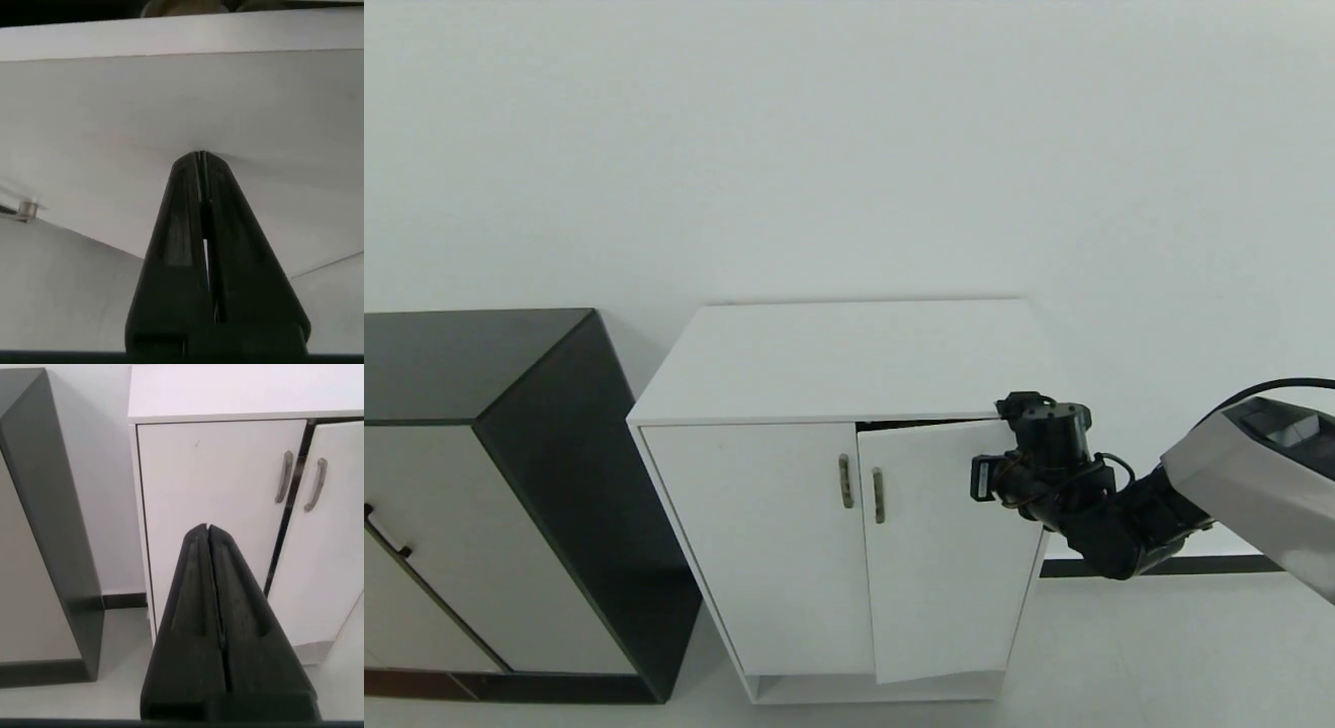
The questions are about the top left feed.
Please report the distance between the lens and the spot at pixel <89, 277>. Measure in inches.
35.3
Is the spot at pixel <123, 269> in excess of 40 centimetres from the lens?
Yes.
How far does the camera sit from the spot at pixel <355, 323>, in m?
0.743
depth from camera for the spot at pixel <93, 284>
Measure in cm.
88.9
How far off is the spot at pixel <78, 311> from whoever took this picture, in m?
0.879
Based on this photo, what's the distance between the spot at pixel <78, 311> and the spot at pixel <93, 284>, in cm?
7.9
